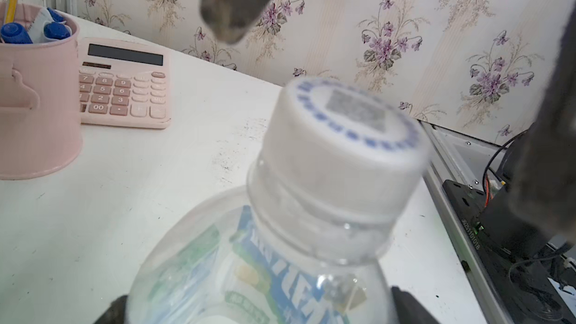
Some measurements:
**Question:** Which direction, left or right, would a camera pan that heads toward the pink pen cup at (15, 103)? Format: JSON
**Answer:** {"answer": "left"}

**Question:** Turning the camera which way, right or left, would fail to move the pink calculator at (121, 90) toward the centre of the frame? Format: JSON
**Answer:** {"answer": "right"}

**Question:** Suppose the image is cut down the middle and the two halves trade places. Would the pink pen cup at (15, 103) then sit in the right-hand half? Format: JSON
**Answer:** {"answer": "yes"}

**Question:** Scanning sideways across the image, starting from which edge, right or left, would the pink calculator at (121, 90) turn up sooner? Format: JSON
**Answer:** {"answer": "left"}

